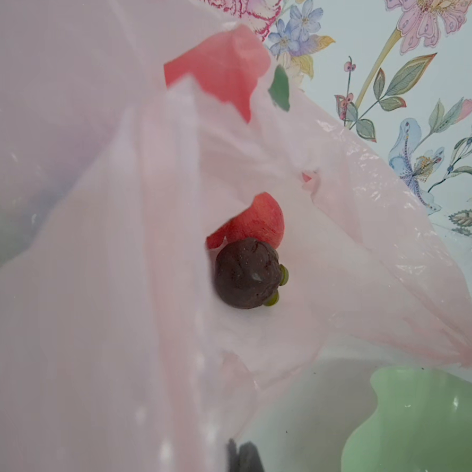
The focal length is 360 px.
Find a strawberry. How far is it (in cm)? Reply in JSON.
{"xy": [255, 225], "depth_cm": 31.9}
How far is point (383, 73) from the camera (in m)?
0.563
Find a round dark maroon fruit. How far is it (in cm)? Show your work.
Position in the image: (248, 273)
Endpoints: (237, 241), (256, 306)
Apparent span = √((256 - 237)² + (306 - 241)²) = 68 px
Real span ≈ 5.4 cm
Depth = focal length · real span / apparent span = 360 · 5.4 / 68 = 28.6 cm
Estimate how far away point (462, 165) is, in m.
0.708
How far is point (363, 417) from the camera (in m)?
0.296
